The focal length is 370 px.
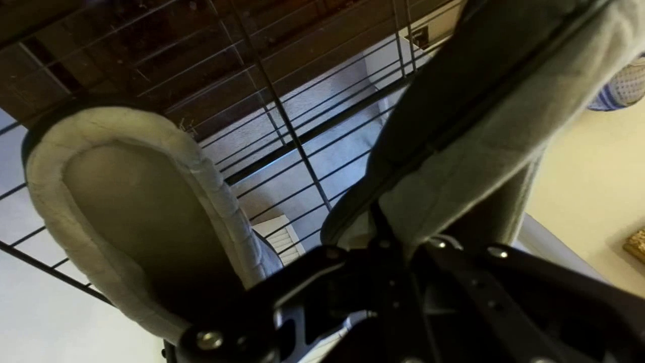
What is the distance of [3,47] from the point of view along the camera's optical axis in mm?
412

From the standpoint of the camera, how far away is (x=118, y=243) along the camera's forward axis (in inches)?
8.50

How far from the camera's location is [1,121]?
49.8 cm

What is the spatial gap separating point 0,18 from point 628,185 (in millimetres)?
1413

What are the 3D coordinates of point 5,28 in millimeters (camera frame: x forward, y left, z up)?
(406, 350, 170)

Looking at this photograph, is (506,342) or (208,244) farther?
(208,244)

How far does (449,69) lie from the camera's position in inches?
4.82

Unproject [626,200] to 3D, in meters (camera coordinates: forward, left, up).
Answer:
(1.055, -0.859, -0.047)

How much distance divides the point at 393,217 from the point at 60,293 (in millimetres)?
827

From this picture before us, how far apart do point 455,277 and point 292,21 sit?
53.4 cm

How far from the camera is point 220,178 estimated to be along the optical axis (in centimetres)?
21.0

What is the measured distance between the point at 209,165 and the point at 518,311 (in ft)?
0.53

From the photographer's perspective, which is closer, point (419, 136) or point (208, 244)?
point (419, 136)

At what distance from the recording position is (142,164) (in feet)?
0.64

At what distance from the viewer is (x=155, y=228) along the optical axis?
0.732 ft

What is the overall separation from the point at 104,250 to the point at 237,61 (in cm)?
41.1

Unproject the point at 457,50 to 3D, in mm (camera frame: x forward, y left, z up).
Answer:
(120, -43, 44)

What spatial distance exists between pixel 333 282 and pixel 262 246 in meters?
0.16

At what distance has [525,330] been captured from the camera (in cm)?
7.8

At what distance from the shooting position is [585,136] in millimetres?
1206

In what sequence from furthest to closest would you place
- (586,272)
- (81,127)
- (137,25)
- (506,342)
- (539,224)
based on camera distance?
1. (539,224)
2. (586,272)
3. (137,25)
4. (81,127)
5. (506,342)

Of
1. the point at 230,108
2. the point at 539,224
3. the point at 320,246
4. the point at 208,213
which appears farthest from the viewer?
the point at 539,224

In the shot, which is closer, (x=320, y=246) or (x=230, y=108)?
(x=320, y=246)
